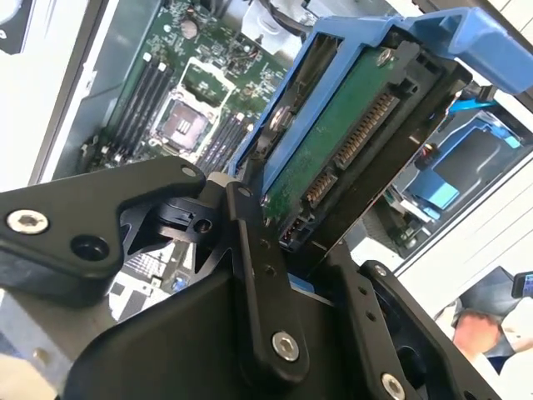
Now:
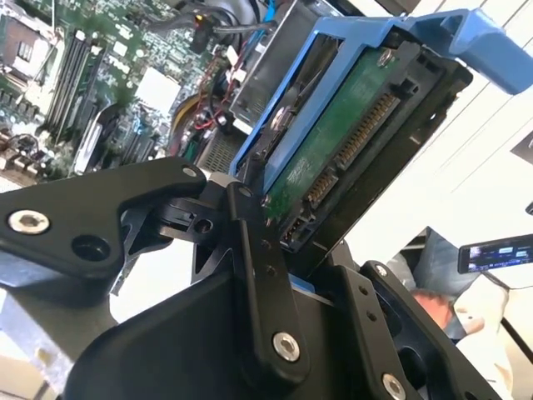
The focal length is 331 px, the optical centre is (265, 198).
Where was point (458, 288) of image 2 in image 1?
[504, 308]
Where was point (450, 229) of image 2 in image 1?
[509, 259]
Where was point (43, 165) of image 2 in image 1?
hidden
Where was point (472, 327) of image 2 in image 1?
[520, 345]
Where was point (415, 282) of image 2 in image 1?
[462, 303]
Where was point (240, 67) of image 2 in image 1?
hidden
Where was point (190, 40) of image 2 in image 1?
hidden
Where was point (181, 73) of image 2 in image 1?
hidden
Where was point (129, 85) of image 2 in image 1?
hidden
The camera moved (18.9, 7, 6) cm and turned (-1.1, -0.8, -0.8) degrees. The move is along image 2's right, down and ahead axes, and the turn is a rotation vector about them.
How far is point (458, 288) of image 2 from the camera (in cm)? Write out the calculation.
Match in image 1: (504, 308)
Lens distortion: small
With the camera's turn undone = (504, 308) rotated by (1.1, 0.8, 0.8) degrees = (508, 305)
Parallax in x = 508 - 458 = 50 px
Pixels from centre = 508 - 265 = 243 px
Depth = (focal length * move right - pixels from centre * move ahead) / parallax = (331 * 18.9 - 243 * 6) / 50 = (6255.9 - 1458) / 50 = 4797.9 / 50 = 96.0 cm
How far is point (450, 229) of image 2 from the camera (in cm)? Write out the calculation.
Match in image 1: (509, 259)
Lens distortion: small
With the camera's turn undone = (509, 259) rotated by (1.1, 0.8, 0.8) degrees = (515, 257)
Parallax in x = 515 - 450 = 65 px
Pixels from centre = 515 - 265 = 250 px
Depth = (focal length * move right - pixels from centre * move ahead) / parallax = (331 * 18.9 - 250 * 6) / 65 = (6255.9 - 1500) / 65 = 4755.9 / 65 = 73.2 cm
